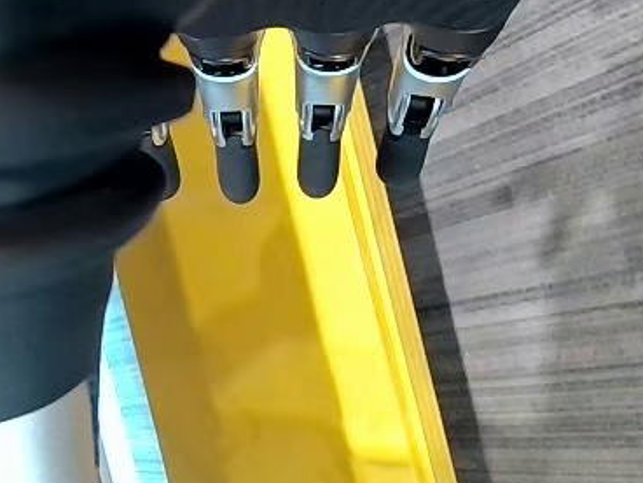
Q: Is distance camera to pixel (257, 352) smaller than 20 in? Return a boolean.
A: false
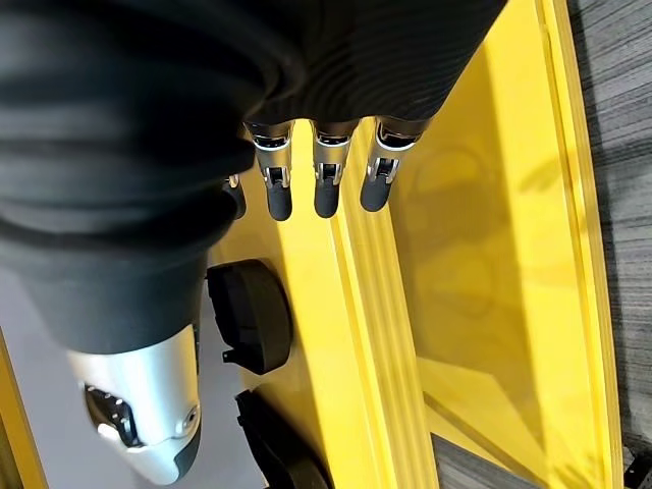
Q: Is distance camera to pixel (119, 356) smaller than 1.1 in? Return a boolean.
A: false
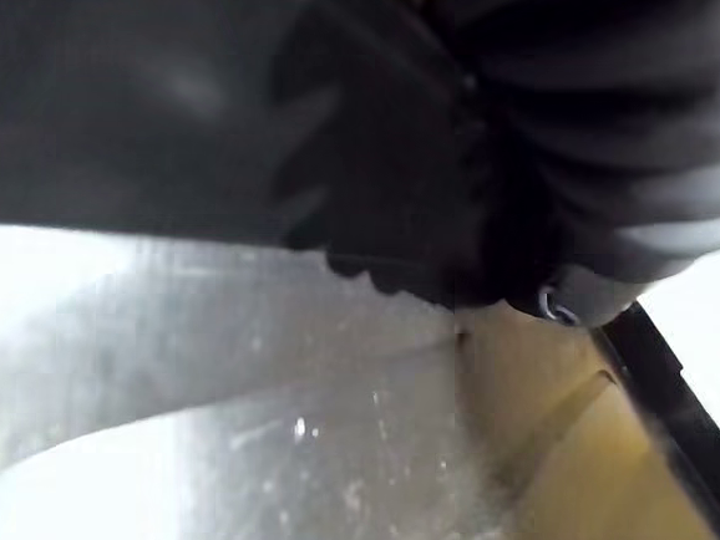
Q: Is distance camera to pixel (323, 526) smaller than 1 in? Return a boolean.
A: false
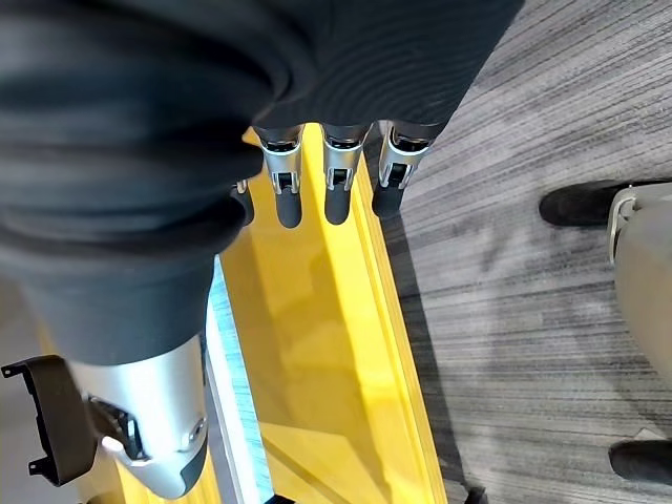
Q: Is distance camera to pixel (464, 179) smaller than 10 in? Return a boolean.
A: false
